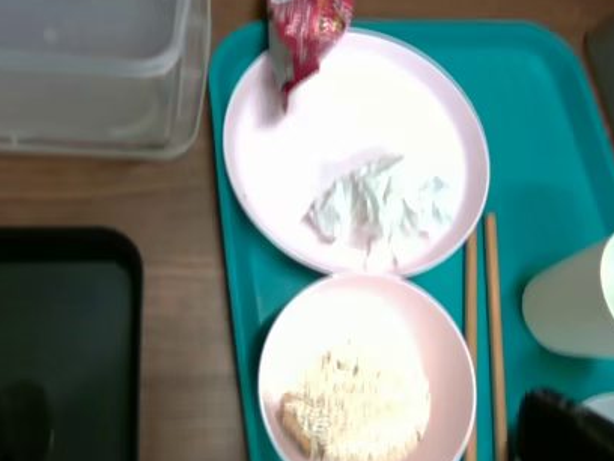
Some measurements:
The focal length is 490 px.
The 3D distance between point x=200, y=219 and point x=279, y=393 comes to 12.0 cm.
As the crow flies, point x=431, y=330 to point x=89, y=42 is 29.9 cm.
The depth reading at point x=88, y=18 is 34.1 cm.
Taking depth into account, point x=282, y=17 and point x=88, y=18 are 14.0 cm apart.
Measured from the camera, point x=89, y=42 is 33.5 cm away.
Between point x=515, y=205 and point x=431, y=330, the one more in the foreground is point x=431, y=330.
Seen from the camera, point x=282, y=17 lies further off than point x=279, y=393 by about 4.7 cm.
